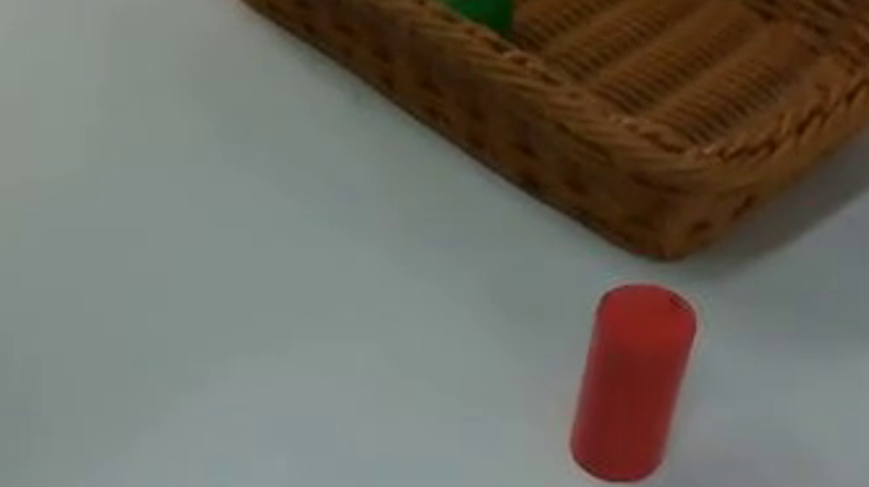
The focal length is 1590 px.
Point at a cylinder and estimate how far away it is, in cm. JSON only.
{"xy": [642, 323], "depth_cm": 46.1}
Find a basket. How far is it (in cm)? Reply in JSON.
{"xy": [723, 6], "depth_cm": 66.1}
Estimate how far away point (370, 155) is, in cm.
61.0
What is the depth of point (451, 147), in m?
0.612
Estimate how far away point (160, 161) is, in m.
0.610
